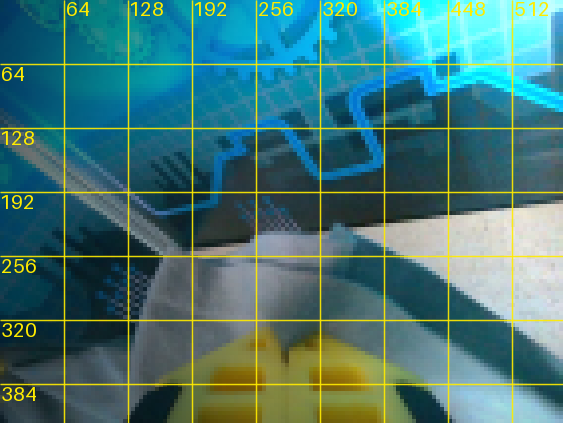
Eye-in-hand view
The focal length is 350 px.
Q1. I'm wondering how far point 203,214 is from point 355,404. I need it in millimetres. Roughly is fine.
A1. 792 millimeters

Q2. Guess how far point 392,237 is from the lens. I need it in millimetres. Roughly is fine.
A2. 640 millimeters

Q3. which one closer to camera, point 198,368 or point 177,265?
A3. point 198,368

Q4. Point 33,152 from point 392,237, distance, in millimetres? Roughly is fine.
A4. 765 millimeters

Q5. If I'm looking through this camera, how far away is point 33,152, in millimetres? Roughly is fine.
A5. 731 millimeters

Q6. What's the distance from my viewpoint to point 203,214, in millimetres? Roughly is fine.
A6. 823 millimeters

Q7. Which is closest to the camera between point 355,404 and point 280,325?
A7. point 355,404

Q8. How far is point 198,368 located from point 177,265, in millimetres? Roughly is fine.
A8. 72 millimeters

